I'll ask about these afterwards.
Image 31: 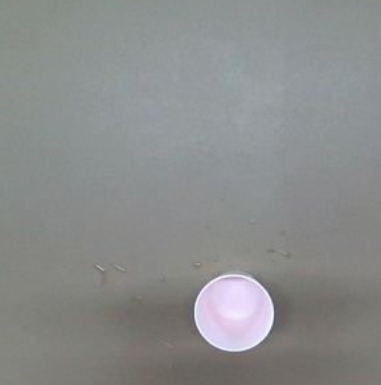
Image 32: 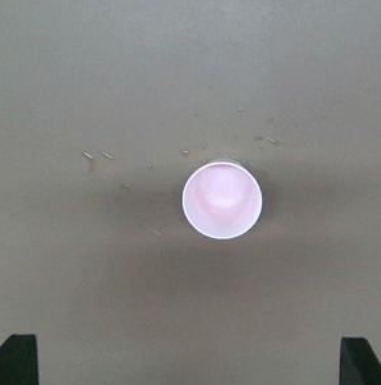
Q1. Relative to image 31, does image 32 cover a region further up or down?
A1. Down.

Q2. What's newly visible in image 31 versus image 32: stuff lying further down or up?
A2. Up.

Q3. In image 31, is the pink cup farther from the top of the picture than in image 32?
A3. Yes.

